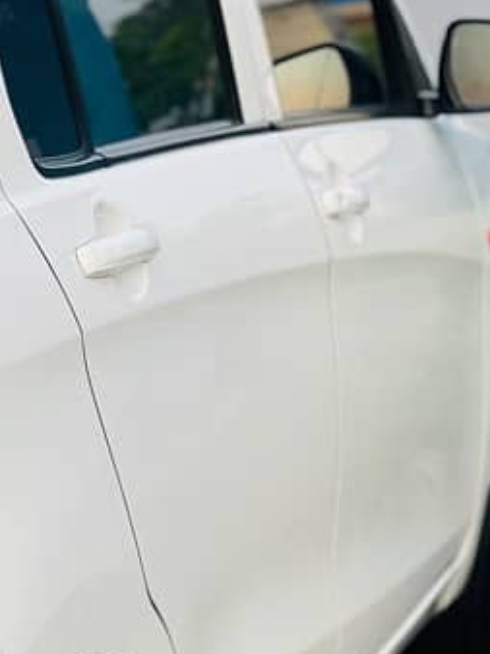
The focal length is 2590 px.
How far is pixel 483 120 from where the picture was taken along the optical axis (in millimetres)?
13835

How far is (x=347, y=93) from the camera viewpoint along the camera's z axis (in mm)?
4507

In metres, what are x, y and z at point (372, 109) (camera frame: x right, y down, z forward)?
(0.22, -0.38, 4.58)

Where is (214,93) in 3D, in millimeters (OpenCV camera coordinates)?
(-48, -356, 3977)

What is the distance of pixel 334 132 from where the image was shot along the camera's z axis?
168 inches

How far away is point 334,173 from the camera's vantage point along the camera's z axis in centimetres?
417

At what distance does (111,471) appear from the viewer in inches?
122

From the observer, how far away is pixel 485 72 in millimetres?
4774

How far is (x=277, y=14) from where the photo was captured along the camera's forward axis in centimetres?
434

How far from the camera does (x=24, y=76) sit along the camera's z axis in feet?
10.6

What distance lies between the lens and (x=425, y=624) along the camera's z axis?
4999 millimetres
